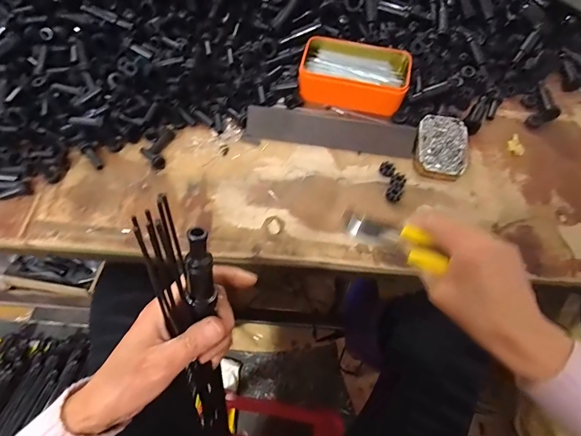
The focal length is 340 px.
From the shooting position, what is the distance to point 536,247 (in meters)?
0.400

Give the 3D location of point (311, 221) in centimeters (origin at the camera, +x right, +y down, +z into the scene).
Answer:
(2.5, 0.4, 41.0)

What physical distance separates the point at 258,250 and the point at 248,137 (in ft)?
0.514

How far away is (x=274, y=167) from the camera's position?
44.1 centimetres

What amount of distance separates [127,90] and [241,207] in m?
0.216

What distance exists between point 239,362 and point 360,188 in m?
0.769

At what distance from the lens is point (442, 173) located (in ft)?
1.383

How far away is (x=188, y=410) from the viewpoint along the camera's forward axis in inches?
17.89

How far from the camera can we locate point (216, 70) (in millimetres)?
474

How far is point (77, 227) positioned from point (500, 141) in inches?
21.53

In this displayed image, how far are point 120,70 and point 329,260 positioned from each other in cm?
35.9

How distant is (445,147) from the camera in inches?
17.15

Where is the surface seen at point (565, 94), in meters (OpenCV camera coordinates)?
(0.397, -0.177, 0.495)

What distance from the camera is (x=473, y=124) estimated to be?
0.445m

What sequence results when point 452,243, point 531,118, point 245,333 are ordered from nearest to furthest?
point 452,243 → point 531,118 → point 245,333

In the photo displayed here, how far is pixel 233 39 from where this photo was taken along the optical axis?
487 millimetres

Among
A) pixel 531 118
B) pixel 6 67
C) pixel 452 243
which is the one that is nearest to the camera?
pixel 452 243

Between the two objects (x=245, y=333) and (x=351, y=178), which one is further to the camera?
(x=245, y=333)

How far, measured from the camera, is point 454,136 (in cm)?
44.0

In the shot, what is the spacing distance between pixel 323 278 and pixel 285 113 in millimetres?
695

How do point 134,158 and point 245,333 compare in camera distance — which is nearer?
point 134,158

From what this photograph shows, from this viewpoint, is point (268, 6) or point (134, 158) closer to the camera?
point (134, 158)

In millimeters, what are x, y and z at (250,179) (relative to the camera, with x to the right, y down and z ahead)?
(-51, -48, 433)
